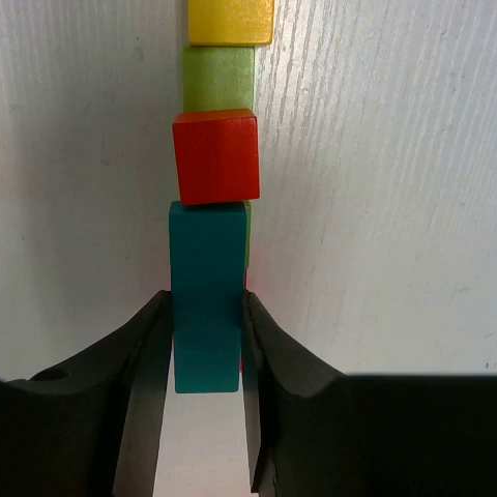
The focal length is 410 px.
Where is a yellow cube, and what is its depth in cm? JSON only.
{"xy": [230, 22], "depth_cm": 11.8}
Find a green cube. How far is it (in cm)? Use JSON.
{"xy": [218, 78], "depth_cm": 13.3}
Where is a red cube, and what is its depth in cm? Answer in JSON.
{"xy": [216, 155], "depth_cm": 12.1}
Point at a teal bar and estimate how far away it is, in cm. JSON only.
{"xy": [206, 270], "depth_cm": 13.9}
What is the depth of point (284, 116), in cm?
15.3
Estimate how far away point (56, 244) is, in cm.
17.0
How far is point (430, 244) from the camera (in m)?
0.18
